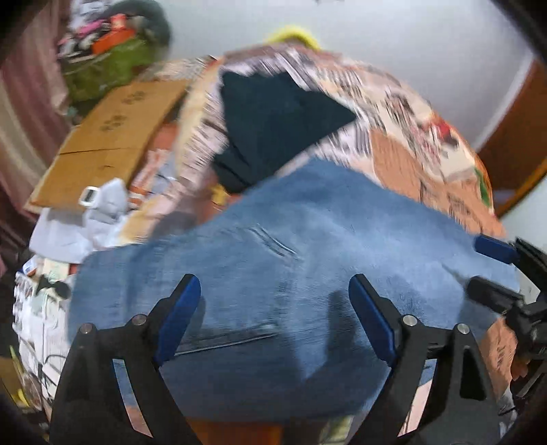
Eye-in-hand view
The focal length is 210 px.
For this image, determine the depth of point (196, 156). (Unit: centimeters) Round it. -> 33 centimeters
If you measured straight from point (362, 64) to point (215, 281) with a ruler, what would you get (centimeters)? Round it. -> 78 centimeters
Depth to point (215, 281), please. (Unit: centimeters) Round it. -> 16 centimeters
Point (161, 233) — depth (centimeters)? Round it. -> 25 centimeters
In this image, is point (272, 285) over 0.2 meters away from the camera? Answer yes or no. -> No
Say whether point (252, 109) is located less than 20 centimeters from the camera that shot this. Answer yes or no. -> No
